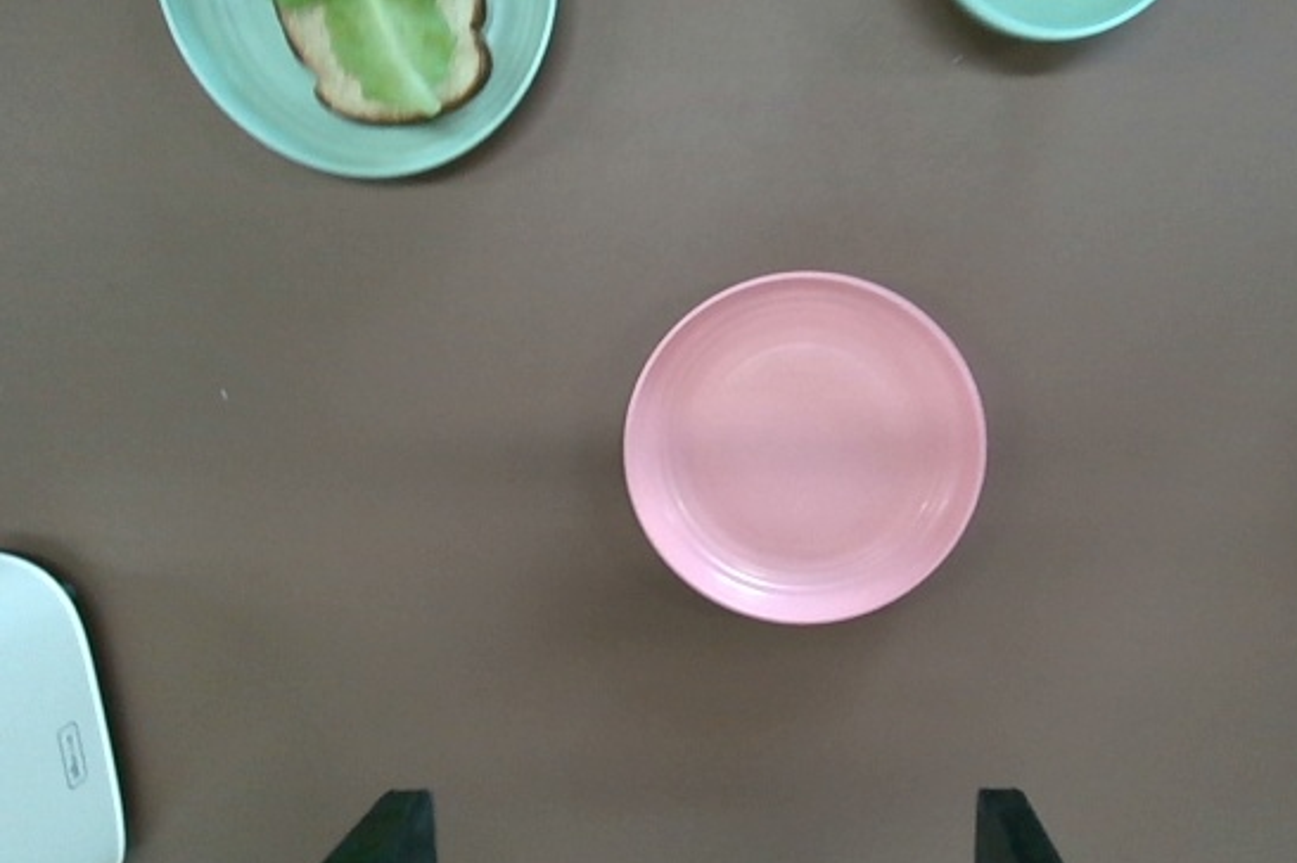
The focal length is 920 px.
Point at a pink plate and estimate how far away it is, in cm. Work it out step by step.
Position in the image: (807, 449)
Edges: (624, 449), (985, 449)
Apparent size = 985 - 624 = 361 px
True size ≈ 19.7 cm
Distance from the camera = focal length × true size / apparent size = 920 × 19.7 / 361 = 50.2 cm
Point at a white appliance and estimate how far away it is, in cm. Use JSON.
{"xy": [48, 759], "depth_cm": 51.6}
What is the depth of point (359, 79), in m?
0.46
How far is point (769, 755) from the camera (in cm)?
57.0
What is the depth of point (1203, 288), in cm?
50.5
